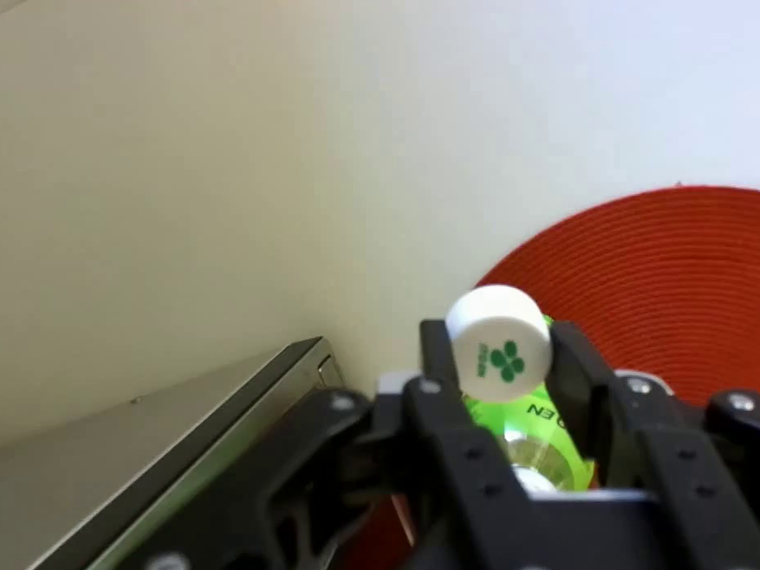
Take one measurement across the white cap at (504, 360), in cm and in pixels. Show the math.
Real size: about 3.3 cm
Opposite edges: (489, 285), (513, 401)
Size in pixels = sqrt((513 - 489)^2 + (401 - 285)^2) = 118 px
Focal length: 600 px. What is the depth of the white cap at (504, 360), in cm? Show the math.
Depth = focal length * real size / size in pixels = 600 * 3.3 / 118 = 16.8 cm
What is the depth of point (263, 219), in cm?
44.1
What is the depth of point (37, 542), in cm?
22.1
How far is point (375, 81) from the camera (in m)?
0.40
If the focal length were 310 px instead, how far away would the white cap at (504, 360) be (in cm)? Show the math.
Depth = focal length * real size / size in pixels = 310 * 3.3 / 118 = 8.7 cm
